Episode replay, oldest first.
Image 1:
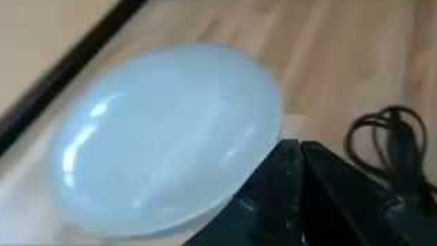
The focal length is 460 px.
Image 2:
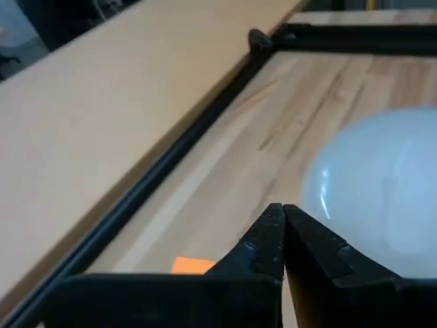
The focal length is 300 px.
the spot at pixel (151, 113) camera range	53.2 centimetres.
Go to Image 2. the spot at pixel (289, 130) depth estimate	39.3 centimetres.
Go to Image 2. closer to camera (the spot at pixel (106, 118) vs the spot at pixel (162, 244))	The spot at pixel (162, 244).
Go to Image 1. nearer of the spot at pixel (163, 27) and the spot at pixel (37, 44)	The spot at pixel (163, 27).
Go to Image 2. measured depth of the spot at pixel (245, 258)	6.4 centimetres.
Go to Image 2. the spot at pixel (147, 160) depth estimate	44.2 centimetres.
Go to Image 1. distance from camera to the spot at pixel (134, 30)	60.1 centimetres.
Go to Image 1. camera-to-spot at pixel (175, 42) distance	54.3 centimetres.
